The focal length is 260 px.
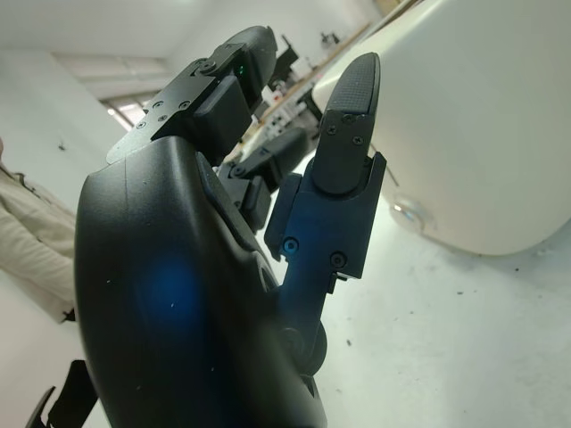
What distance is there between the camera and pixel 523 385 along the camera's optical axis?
0.135 meters

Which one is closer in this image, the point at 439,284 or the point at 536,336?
the point at 536,336

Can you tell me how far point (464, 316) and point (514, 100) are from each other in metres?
0.140

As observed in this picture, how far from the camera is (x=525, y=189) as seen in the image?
6.06 inches

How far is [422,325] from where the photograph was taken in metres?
0.197

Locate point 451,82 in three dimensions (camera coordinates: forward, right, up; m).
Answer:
(0.133, 0.087, 0.063)

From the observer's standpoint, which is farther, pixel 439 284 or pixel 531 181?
pixel 439 284

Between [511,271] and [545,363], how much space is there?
0.064 metres

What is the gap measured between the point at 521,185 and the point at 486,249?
0.054m

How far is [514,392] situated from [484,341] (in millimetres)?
31

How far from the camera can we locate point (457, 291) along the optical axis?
0.198 meters

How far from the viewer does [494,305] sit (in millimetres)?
174

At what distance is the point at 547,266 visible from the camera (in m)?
0.168

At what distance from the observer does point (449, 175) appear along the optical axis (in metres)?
0.163

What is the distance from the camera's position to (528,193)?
0.155m

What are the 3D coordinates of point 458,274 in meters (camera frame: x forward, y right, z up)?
(0.207, 0.141, -0.053)

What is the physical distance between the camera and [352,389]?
0.649 ft

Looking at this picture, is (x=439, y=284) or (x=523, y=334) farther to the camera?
(x=439, y=284)

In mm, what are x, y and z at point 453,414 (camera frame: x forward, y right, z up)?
(147, 99, -117)

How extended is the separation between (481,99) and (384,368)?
0.605 ft

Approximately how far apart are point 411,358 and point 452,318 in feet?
0.133
